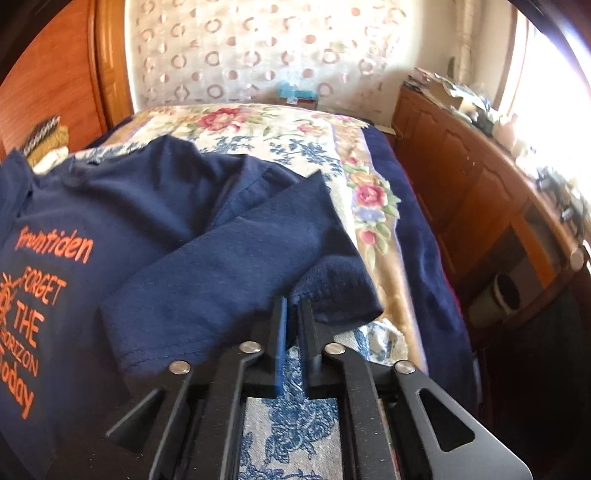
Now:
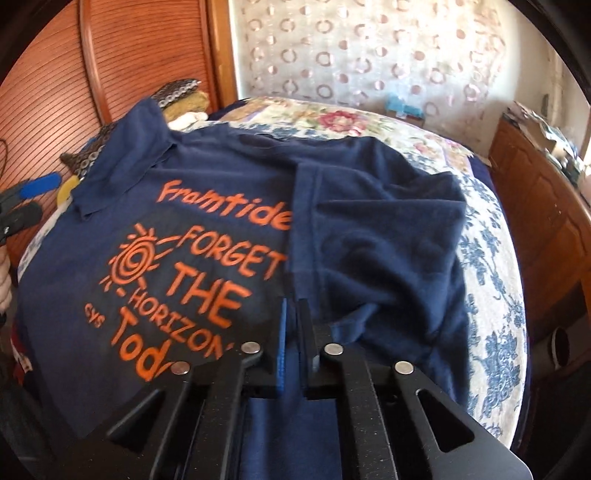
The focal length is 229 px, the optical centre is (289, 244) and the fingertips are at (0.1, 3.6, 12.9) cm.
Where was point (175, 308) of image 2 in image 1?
[17, 337]
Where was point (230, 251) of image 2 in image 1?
[40, 284]
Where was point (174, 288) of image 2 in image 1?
[16, 321]
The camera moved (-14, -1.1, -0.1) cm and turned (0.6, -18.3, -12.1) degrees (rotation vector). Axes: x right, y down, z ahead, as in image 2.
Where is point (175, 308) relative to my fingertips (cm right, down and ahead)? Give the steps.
In image 1: (17, 337)
Lens distortion: too large to triangulate
Depth by eye ~ 14.4 cm
Right of the camera ~ -8.2 cm
Down from the camera ~ 4.5 cm
Offset = (right, down, depth) - fingertips = (-8.2, 4.5, 14.4) - (0.1, 3.6, 12.9) = (-8.3, 0.9, 1.5) cm
Is that point where the fingertips would close? no
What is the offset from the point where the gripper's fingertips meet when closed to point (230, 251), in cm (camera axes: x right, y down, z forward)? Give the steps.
In image 1: (40, 284)
Lens distortion: too large to triangulate
Depth by eye ~ 17.5 cm
Right of the camera = (x - centre x) * depth / focal length = (230 - 289) * 17.5 / 229 = -4.5 cm
Down from the camera = (y - centre y) * depth / focal length = (251 - 244) * 17.5 / 229 = 0.5 cm
Offset = (right, down, depth) - fingertips = (-4.5, 0.5, 17.5) - (0.1, 3.6, 12.9) = (-4.6, -3.1, 4.6) cm
Is that point where the fingertips would close? no
